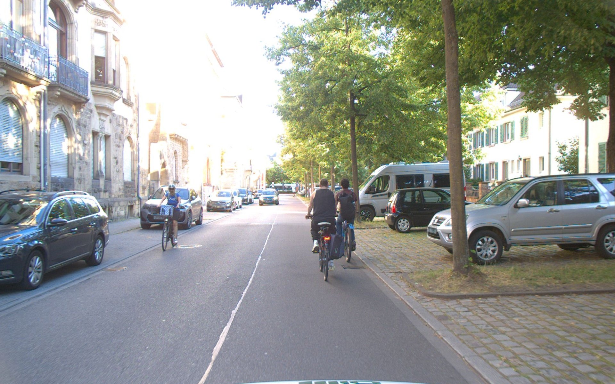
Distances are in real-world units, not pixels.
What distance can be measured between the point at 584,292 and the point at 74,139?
17.5 meters

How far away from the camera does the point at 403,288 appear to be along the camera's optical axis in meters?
8.25

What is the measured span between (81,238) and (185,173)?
29438mm

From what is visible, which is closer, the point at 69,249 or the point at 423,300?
the point at 423,300

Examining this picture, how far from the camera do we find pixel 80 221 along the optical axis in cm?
996

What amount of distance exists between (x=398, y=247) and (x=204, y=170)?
35.3 m

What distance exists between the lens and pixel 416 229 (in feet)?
59.2

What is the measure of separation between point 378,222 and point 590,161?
1079 centimetres

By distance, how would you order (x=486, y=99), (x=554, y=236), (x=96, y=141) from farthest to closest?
(x=486, y=99), (x=96, y=141), (x=554, y=236)

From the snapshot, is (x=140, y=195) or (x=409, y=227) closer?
(x=409, y=227)

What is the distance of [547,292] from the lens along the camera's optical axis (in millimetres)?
7286

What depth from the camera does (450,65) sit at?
814 centimetres

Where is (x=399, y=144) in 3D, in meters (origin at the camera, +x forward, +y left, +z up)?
(19.90, -3.36, 1.65)

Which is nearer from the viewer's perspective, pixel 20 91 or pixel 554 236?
pixel 554 236

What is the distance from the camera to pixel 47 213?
9009 millimetres

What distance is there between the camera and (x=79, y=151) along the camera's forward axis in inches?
763

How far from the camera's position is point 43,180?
16.3 m

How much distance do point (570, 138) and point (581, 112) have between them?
12278mm

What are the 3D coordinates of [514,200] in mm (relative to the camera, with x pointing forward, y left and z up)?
(10266, -4018, -226)

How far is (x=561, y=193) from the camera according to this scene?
34.3 ft

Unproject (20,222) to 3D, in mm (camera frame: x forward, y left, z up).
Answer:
(9882, 5573, -617)

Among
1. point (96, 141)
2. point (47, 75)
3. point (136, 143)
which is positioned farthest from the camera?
point (136, 143)

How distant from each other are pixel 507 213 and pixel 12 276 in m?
8.72
